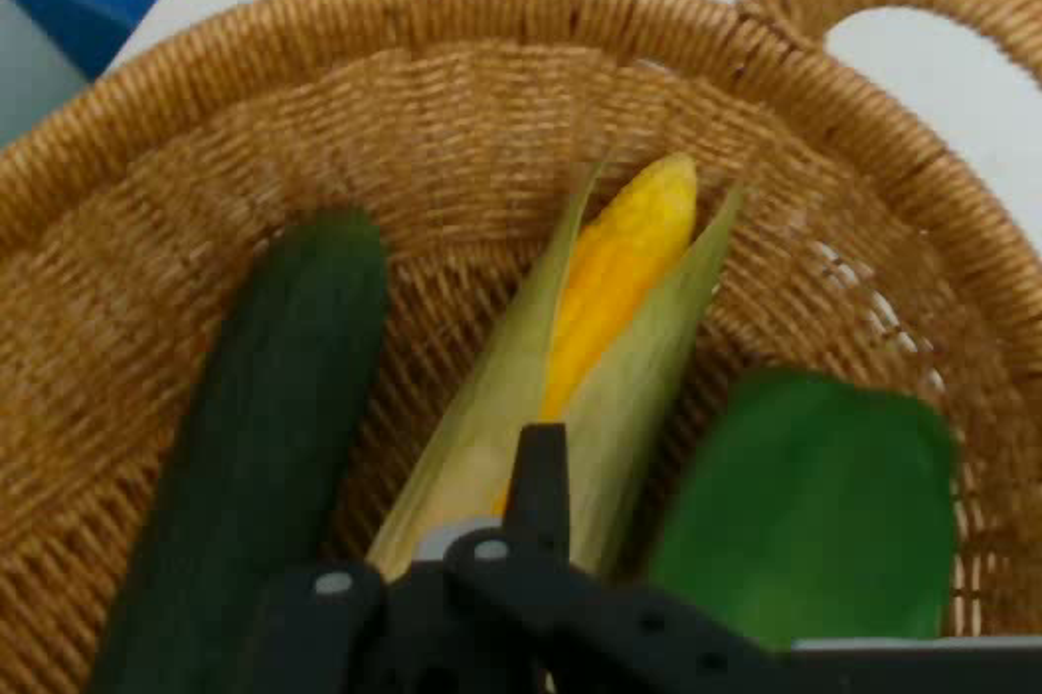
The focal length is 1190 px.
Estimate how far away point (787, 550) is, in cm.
23.9
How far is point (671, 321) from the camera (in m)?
0.280
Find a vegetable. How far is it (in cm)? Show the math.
Pixel: (244, 499)
Endpoints: (158, 485), (317, 545)
Size in the image = √((317 - 158)² + (545 - 485)²) = 170 px
True size ≈ 3.7 cm
Distance from the camera = focal length × true size / size in the image = 1190 × 3.7 / 170 = 25.9 cm
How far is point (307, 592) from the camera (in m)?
0.125
